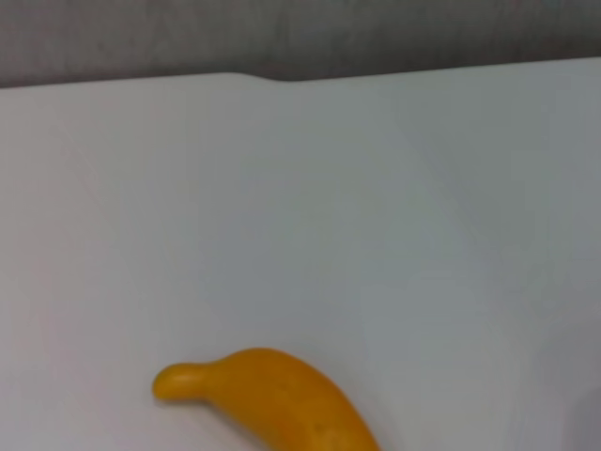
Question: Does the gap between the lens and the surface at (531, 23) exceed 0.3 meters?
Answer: Yes.

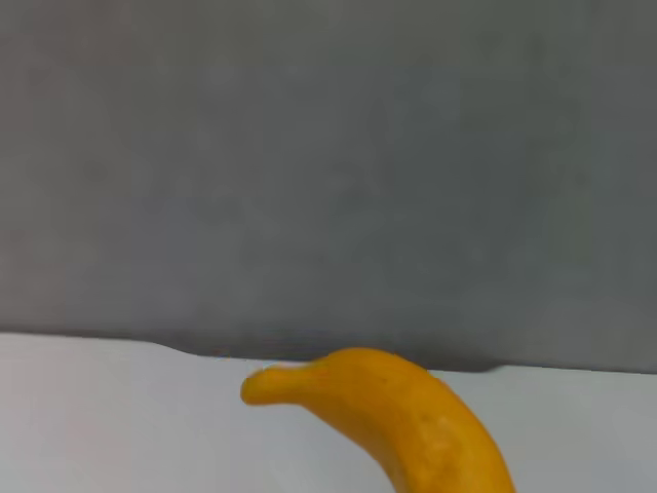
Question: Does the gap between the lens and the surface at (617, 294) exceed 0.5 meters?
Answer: Yes.

